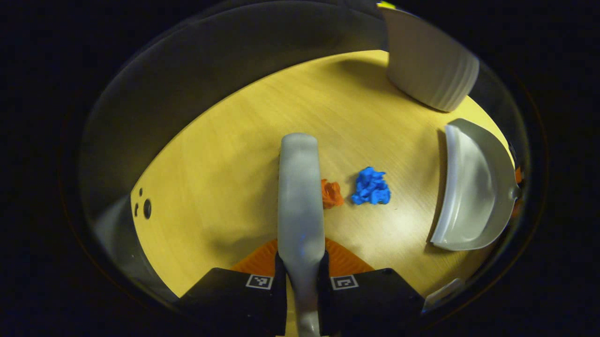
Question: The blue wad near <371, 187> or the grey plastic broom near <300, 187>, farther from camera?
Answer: The blue wad

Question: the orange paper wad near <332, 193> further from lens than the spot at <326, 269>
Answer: Yes

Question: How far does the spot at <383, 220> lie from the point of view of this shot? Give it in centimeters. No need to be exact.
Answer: Approximately 14 centimeters

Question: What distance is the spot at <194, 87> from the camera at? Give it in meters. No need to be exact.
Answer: Approximately 0.20 meters

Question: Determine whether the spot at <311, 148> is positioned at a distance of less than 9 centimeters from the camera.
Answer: No

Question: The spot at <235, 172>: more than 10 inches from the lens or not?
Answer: No

